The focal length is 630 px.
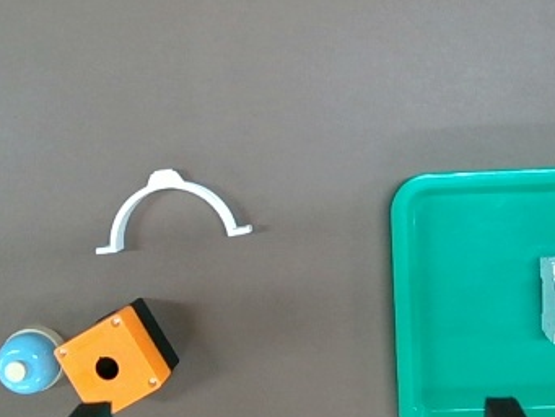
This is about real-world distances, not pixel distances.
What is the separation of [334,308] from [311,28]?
0.273 metres

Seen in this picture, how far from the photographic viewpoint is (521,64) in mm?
574

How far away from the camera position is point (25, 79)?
640mm

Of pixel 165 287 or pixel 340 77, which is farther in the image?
pixel 165 287

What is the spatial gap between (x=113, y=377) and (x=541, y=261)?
412mm

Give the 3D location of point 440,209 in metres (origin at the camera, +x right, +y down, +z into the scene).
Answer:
(0.157, 0.001, 0.597)

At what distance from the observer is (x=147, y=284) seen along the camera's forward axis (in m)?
0.646

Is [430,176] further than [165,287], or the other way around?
[165,287]

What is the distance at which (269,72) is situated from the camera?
0.607 m

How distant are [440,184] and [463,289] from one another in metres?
0.108

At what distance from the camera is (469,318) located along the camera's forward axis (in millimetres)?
605

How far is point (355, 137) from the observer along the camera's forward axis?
1.976 feet

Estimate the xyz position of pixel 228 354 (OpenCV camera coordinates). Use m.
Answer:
(-0.048, 0.145, 0.642)

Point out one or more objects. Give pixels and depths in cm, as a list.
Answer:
- green tray [433,310]: 60.8 cm
- orange box [117,354]: 58.8 cm
- white bracket [165,179]: 61.8 cm
- blue dome [25,364]: 62.8 cm

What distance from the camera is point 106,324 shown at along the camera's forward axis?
58.7 cm

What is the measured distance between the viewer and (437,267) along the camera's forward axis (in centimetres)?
60.3

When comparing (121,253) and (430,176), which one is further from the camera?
(121,253)

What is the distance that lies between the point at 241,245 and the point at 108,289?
0.467 ft
